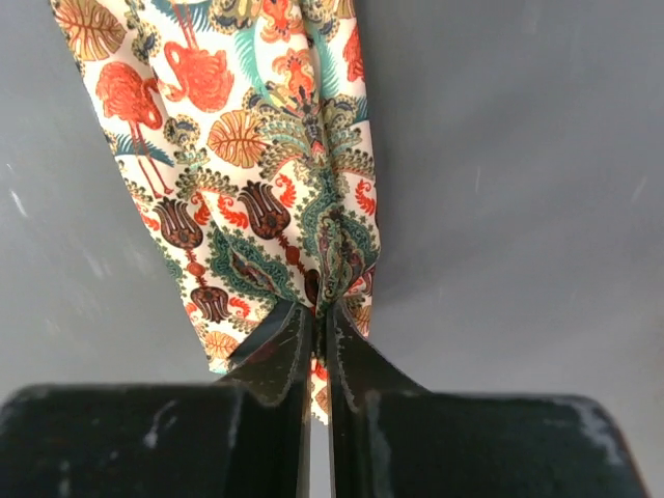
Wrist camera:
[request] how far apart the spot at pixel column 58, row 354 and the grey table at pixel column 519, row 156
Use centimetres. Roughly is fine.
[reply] about 19 centimetres
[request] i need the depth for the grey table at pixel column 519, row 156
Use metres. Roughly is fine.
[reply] about 0.12 metres
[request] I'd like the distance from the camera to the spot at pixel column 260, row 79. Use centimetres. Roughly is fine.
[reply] about 10 centimetres
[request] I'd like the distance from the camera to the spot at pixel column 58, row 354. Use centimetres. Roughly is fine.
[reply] about 16 centimetres
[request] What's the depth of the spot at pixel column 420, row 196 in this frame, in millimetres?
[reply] about 128 millimetres
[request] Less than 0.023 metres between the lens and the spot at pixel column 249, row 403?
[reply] no
